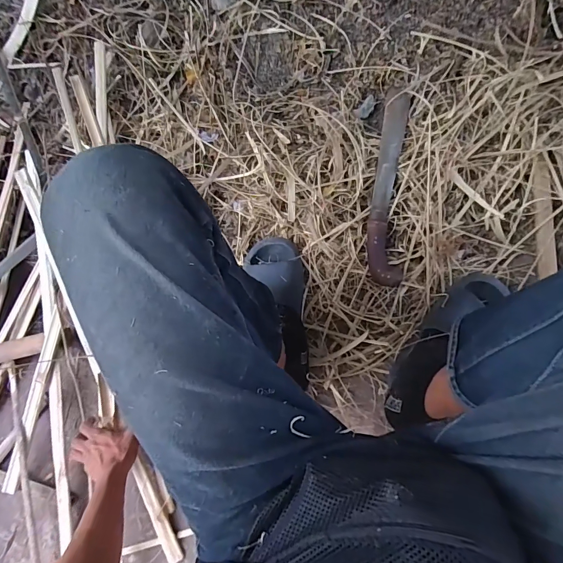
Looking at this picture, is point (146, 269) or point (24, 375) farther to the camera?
point (24, 375)

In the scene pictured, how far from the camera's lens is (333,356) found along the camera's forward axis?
2.361 feet

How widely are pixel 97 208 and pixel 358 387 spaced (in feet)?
1.987

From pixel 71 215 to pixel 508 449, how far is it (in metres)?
0.431

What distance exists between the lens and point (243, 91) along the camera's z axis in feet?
2.470

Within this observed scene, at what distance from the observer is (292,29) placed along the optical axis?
2.435ft

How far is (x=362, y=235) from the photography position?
75.2 cm

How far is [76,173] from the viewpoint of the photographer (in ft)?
0.848

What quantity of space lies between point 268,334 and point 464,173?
0.519m

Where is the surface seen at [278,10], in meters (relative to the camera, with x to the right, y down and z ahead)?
(-0.006, -0.567, 0.740)

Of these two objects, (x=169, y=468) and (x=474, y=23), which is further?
(x=474, y=23)

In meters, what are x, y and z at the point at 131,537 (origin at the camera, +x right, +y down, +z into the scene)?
(-0.288, 0.487, 0.726)

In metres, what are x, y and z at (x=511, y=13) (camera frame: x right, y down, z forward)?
(0.435, -0.511, 0.697)

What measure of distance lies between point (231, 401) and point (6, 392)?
2.389 ft

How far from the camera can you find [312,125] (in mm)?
767

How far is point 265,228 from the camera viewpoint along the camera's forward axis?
76.9 cm

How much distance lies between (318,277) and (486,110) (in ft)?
1.485

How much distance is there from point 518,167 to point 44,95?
1.000m

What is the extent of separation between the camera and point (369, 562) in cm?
30.2

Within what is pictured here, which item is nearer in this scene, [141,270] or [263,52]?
[141,270]

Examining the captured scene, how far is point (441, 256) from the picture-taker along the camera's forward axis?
731 millimetres

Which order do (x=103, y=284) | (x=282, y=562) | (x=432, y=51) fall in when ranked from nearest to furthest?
(x=103, y=284)
(x=282, y=562)
(x=432, y=51)

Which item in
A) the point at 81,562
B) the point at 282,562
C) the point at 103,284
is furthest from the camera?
the point at 81,562
